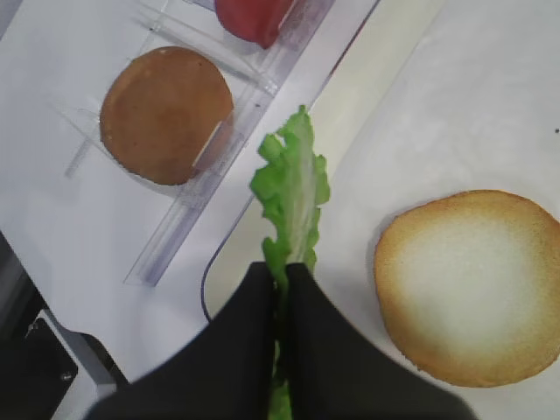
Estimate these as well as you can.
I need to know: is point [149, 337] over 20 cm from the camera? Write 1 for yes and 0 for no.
1
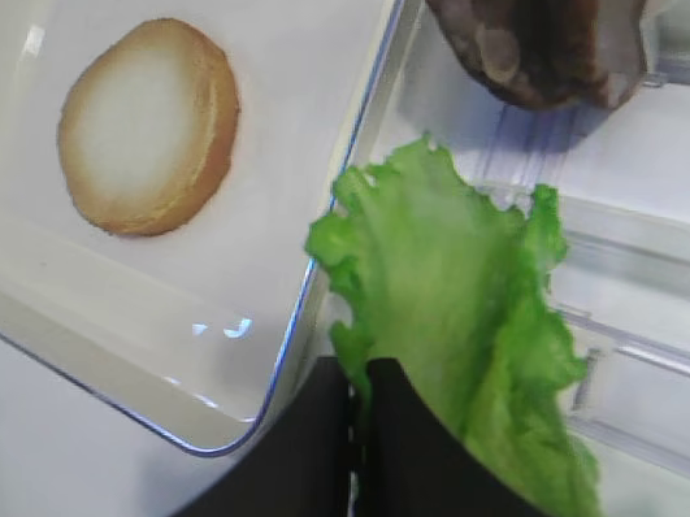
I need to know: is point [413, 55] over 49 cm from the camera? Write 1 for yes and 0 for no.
0
